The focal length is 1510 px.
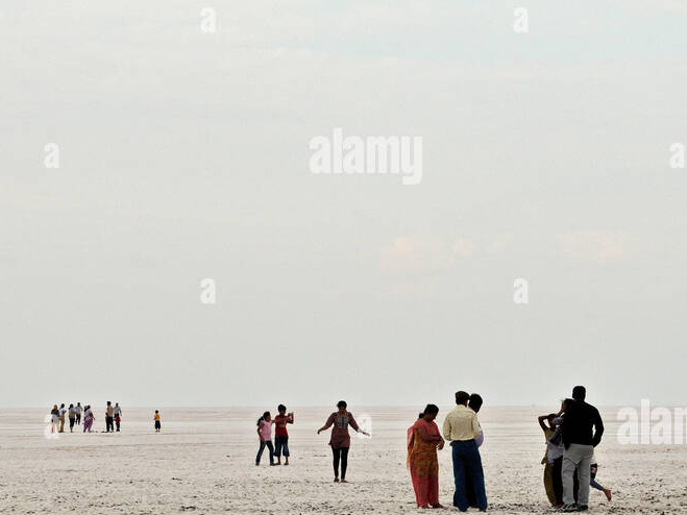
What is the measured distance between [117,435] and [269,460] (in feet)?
98.6

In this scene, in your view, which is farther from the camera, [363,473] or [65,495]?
[363,473]

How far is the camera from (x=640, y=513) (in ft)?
78.9

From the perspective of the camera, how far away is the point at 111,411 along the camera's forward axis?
7203cm

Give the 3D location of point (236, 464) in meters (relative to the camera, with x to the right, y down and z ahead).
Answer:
(-2.86, 5.52, 40.45)

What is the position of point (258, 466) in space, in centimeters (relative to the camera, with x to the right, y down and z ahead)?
(-217, 531, 3852)

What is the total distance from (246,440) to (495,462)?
21598mm

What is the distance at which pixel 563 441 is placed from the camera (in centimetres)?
2347

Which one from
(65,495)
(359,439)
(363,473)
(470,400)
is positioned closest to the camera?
(470,400)

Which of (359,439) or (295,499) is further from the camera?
(359,439)

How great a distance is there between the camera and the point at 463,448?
2356 cm

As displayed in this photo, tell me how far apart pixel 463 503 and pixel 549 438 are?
5.64 ft

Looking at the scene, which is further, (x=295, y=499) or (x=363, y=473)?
(x=363, y=473)

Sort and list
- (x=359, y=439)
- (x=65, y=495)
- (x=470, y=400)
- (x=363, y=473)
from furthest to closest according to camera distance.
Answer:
(x=359, y=439)
(x=363, y=473)
(x=65, y=495)
(x=470, y=400)

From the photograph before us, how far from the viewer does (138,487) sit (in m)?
30.9

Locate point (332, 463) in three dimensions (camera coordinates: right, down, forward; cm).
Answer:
(-30, 546, 4019)

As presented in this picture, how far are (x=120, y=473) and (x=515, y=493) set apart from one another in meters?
11.8

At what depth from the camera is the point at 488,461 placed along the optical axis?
4364 cm

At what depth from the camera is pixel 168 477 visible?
1355 inches

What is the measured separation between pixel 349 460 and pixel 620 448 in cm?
1329

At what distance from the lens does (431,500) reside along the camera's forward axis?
24.5m

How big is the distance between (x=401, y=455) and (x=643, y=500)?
19.9 m

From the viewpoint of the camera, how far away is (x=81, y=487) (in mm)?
31327
